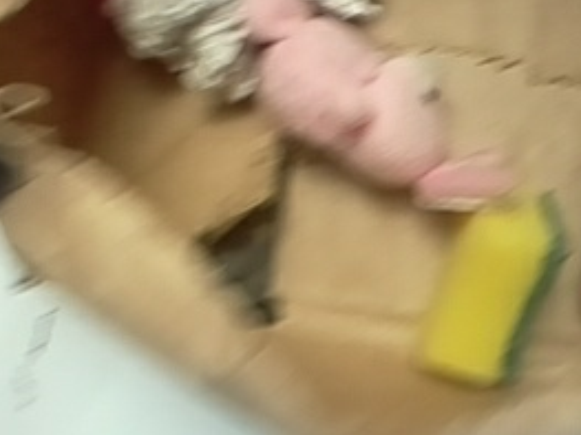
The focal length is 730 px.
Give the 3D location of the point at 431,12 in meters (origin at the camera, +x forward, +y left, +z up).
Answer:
(0.260, -0.050, 0.073)

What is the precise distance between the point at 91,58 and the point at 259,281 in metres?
0.102

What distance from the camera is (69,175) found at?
136 mm

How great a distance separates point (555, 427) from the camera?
0.127 meters

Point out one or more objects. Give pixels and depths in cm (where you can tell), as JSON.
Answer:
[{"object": "brown paper basket", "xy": [323, 383]}, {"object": "green sponge", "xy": [493, 294], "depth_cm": 21.1}]

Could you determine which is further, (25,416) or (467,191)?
(25,416)

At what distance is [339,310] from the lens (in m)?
0.250

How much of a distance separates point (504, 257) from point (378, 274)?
0.052 metres

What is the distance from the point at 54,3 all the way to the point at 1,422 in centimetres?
15.3

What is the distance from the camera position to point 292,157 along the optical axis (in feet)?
0.833

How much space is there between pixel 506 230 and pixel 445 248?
4.0 centimetres

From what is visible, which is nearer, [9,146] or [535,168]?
[9,146]

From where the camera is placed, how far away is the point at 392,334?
0.246 m

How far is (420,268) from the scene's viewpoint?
0.812 ft

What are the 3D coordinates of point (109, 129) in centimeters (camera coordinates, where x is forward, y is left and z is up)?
(26.7, 6.7, 3.3)

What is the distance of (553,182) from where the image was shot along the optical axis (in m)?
0.247

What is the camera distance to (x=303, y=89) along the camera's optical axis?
8.51 inches

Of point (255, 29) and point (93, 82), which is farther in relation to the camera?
point (93, 82)
